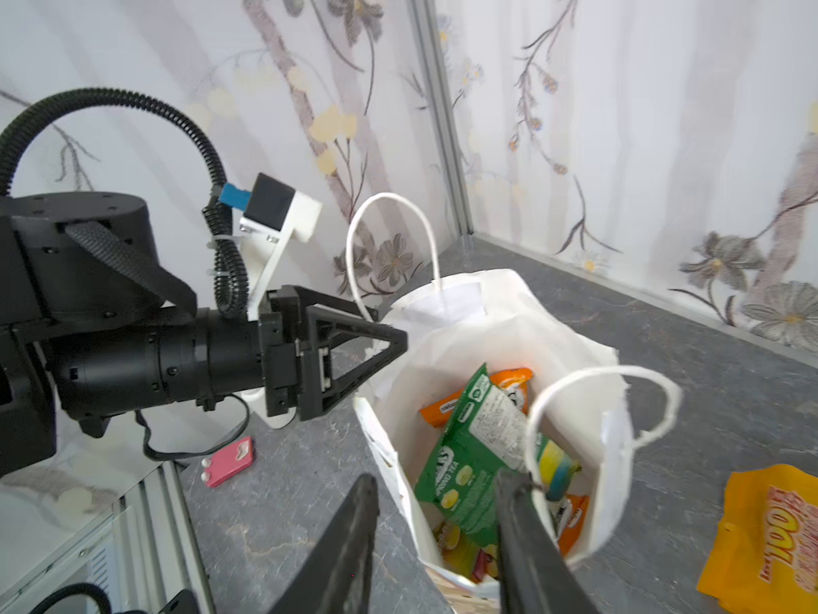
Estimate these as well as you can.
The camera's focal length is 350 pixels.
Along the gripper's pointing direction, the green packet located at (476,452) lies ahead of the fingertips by 17.6 cm.
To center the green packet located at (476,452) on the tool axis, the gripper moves 4.6 cm to the right and 19.3 cm down.
